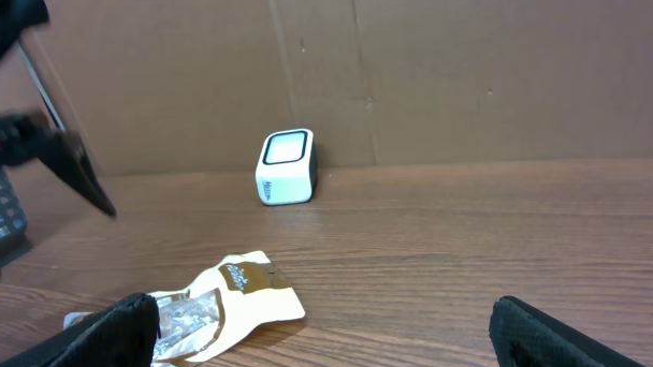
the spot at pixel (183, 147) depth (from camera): 793 millimeters
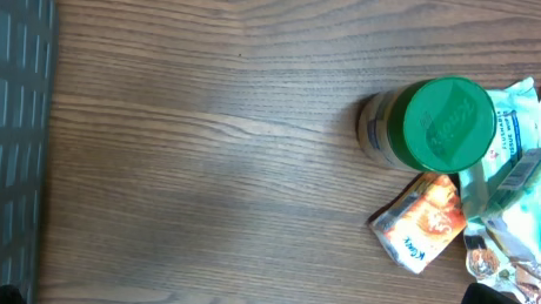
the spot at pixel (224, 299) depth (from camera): 336 millimeters
